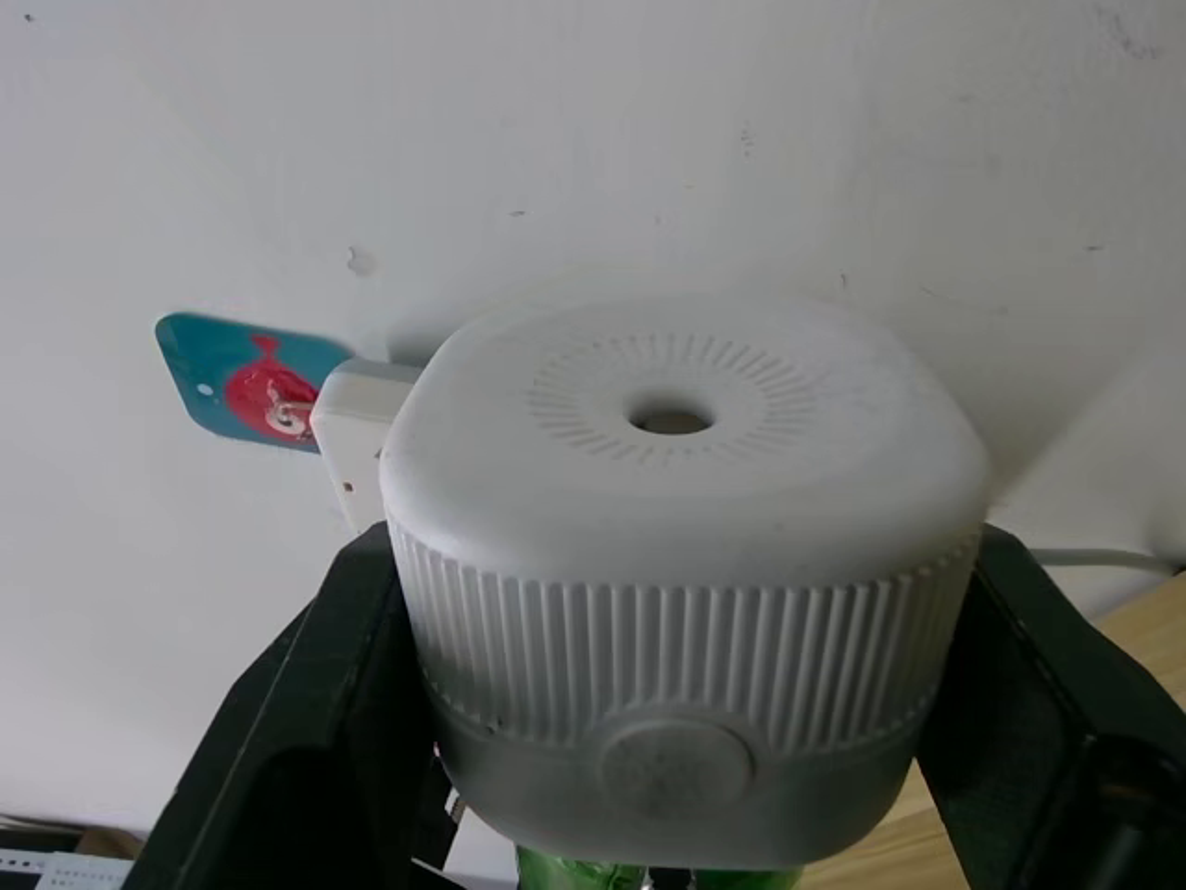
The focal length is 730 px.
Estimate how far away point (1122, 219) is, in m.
0.210
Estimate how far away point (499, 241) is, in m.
0.239
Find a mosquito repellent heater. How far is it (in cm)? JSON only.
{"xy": [677, 559], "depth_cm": 5.8}
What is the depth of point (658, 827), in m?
0.070
